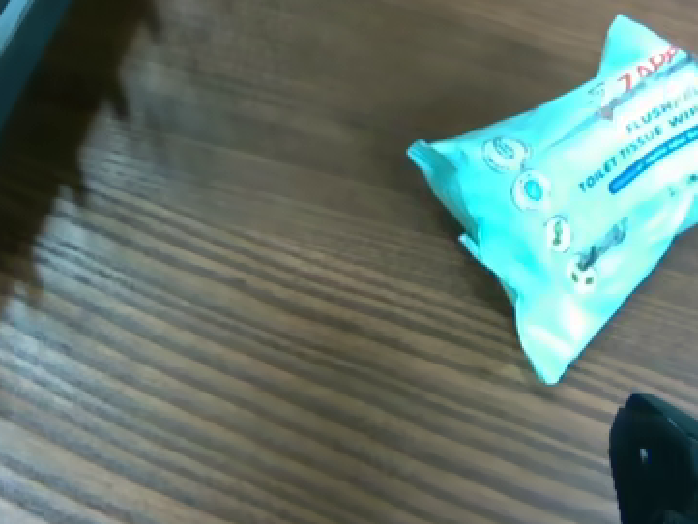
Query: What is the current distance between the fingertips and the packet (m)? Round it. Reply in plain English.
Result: From the end effector fingertips to the packet it is 0.15 metres.
